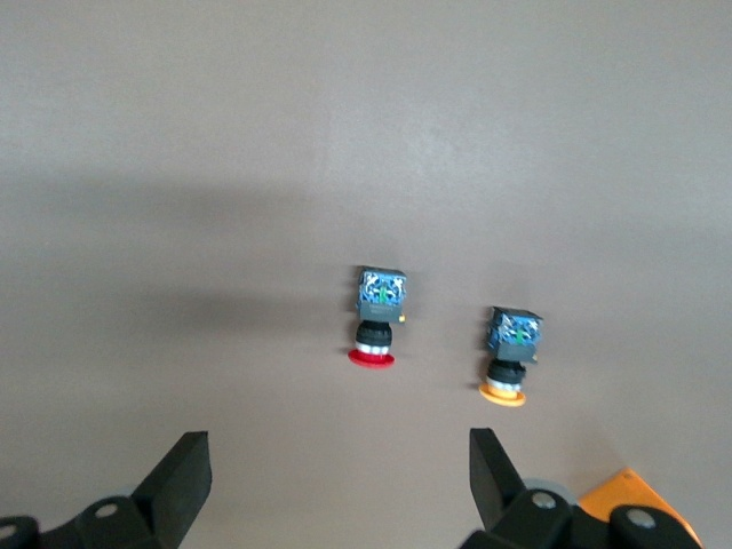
The spot at (x=154, y=144) is at a depth of 32.6 centimeters.
The spot at (x=461, y=483) is at a depth of 41.6 centimeters.
The spot at (x=253, y=249) is at a depth of 35.0 centimeters.
The spot at (x=471, y=168) is at a depth of 35.1 centimeters.
The spot at (x=526, y=133) is at a depth of 34.8 centimeters.
The spot at (x=421, y=92) is at a depth of 33.4 centimeters.
